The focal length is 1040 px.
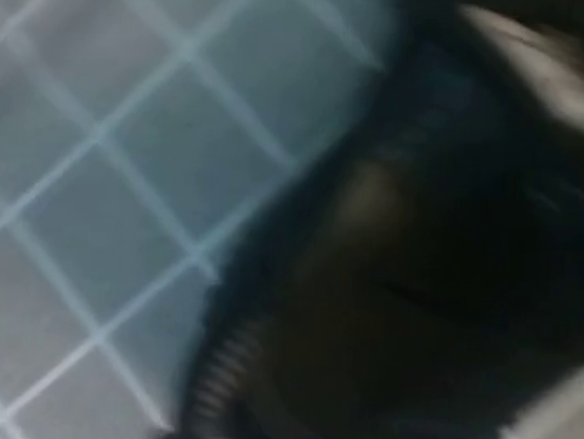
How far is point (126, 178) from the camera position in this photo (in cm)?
32.1

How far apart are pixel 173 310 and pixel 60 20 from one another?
0.100 m

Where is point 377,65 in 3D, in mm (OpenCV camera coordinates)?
(25, -45, 303)

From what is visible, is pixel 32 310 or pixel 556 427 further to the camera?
pixel 32 310

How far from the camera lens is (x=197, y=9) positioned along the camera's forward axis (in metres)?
0.319

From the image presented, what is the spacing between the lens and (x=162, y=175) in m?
0.318

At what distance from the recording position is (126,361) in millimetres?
316

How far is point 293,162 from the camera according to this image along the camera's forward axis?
308mm

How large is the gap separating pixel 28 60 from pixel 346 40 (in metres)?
0.103

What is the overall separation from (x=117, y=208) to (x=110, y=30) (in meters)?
0.056

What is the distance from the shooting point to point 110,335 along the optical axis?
0.318 meters

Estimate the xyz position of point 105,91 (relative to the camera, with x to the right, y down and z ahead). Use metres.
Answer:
(-0.058, -0.040, 0.325)

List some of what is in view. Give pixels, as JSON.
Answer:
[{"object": "shoe", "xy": [482, 258]}]

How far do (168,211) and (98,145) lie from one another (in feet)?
0.103

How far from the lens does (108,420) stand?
0.315 metres

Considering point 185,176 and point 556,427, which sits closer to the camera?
point 556,427

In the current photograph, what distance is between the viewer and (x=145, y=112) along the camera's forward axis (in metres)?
0.321
